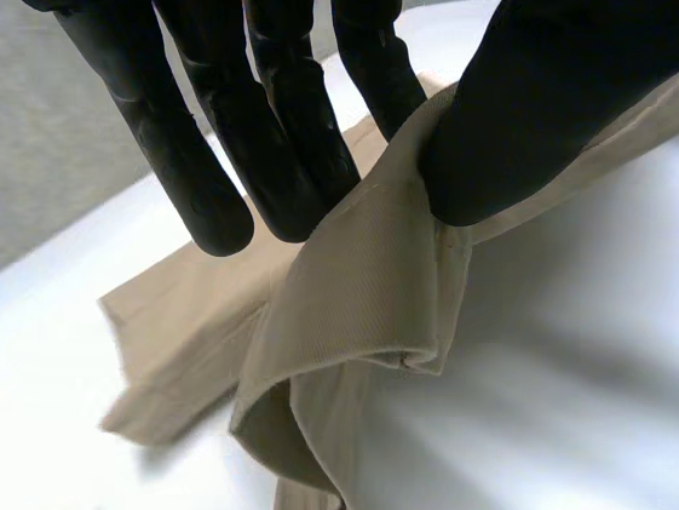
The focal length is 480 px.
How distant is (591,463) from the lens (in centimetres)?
22.3

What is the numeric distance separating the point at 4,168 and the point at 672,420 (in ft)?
2.801

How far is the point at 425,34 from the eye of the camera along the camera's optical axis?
2.740 ft

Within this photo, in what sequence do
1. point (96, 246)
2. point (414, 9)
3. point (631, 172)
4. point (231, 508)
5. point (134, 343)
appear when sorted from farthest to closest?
point (414, 9), point (96, 246), point (134, 343), point (631, 172), point (231, 508)

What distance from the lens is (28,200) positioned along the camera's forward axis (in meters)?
0.747

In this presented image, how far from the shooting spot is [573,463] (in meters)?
0.225

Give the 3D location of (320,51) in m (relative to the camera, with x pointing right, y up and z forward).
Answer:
(-0.040, 0.419, 0.968)

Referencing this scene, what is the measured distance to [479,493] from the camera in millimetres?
229

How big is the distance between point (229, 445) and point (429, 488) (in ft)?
0.444

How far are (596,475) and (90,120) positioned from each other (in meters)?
0.819

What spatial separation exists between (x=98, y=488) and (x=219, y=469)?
0.311 feet

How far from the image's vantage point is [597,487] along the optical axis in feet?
0.707

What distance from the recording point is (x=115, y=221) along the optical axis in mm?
721

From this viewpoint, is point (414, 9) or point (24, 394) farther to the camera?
point (414, 9)

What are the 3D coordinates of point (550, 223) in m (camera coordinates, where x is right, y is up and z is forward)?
(0.155, 0.023, 0.345)

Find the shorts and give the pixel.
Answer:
(370, 280)

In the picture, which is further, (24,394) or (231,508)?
(24,394)

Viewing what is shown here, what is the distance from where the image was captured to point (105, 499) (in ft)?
1.030
